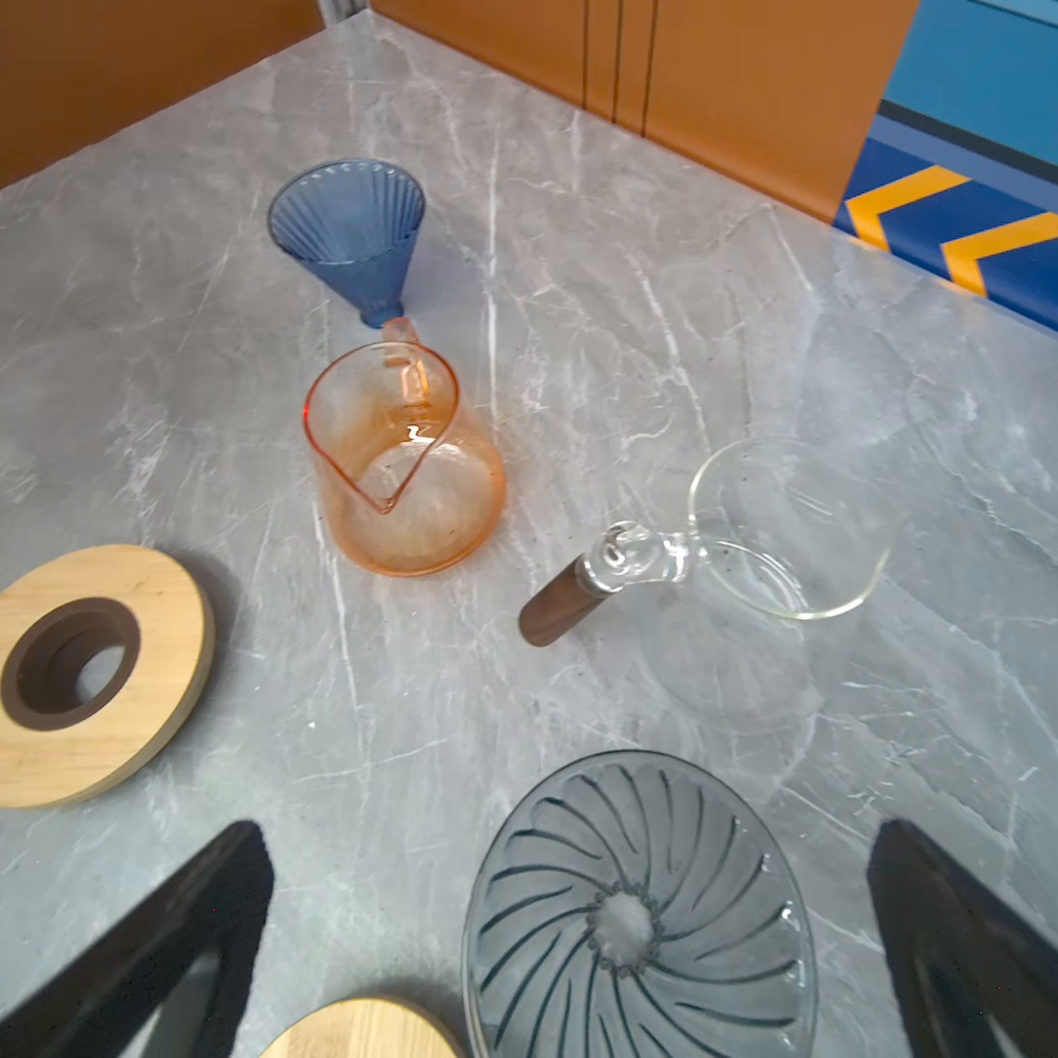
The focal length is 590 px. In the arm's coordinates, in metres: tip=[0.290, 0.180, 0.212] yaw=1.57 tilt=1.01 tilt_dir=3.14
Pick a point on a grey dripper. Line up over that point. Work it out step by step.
Grey dripper: pixel (637, 915)
Spot straight below the gripper: (571, 877)
Error right in the image ≈ 0.028 m
Error up in the image ≈ -0.013 m
Image right, in the arm's axes = (cos(yaw), sin(yaw)) = (cos(1.57), sin(1.57)) = (0.001, 1.000)
Image up, in the arm's axes = (-sin(yaw), cos(yaw)) = (-1.000, 0.001)
Move = error right × image right + error up × image up = 0.028 × (0.001, 1.000) + (-0.013) × (-1.000, 0.001) = (0.013, 0.028) m
New position = tip + move = (0.290, 0.180) + (0.013, 0.028) = (0.303, 0.208) m
Distance to move = √(0.013² + 0.028²) = 0.031 m
Lined up before moving (within 0.02 m)? 0.031 ≥ 0.02, so no
